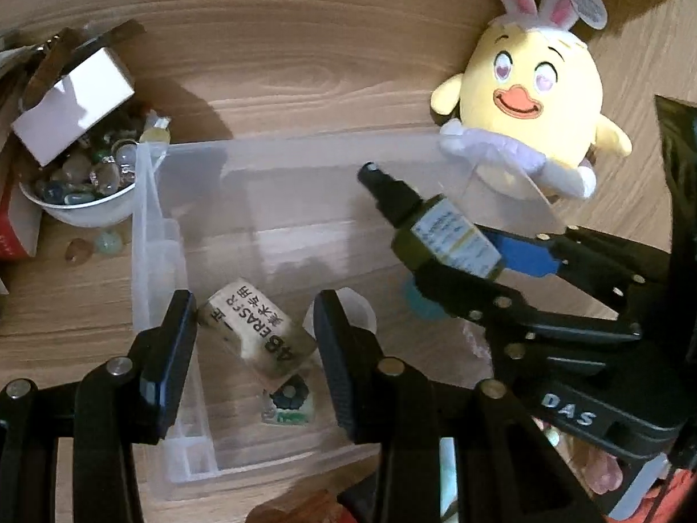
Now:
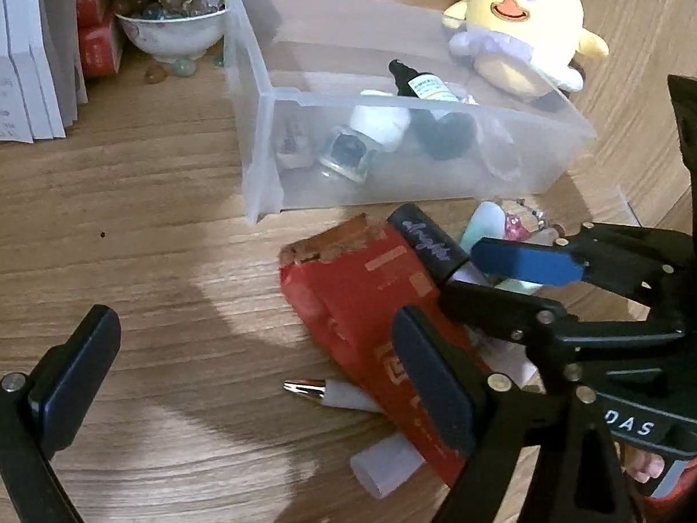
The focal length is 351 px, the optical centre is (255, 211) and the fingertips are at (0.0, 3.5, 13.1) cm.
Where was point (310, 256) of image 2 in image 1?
out of view
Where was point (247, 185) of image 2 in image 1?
[170, 462]
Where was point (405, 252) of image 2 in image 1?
out of view
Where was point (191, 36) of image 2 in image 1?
[105, 214]
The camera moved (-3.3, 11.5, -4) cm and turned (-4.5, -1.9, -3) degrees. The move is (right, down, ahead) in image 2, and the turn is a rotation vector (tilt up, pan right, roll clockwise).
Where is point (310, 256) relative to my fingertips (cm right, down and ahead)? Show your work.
Same point in image 1: out of view, so can't triangulate
Depth ~ 14.3 cm
Right of the camera = (x - centre x) * depth / focal length = (310 - 255) * 14.3 / 351 = 2.2 cm
Down from the camera = (y - centre y) * depth / focal length = (256 - 211) * 14.3 / 351 = 1.8 cm
Offset = (right, down, depth) - fingertips = (2.2, 1.8, 14.3) - (0.0, 3.5, 13.1) = (2.2, -1.7, 1.2) cm
Between the fingers? no
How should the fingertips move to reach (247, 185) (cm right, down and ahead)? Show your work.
Same point in image 1: (170, 462)
Lens distortion: too large to triangulate
Depth ~ 16.5 cm
Right of the camera = (x - centre x) * depth / focal length = (247 - 255) * 16.5 / 351 = -0.4 cm
Down from the camera = (y - centre y) * depth / focal length = (185 - 211) * 16.5 / 351 = -1.2 cm
Offset = (right, down, depth) - fingertips = (-0.4, -1.2, 16.5) - (0.0, 3.5, 13.1) = (-0.4, -4.7, 3.4) cm
Between the fingers? no
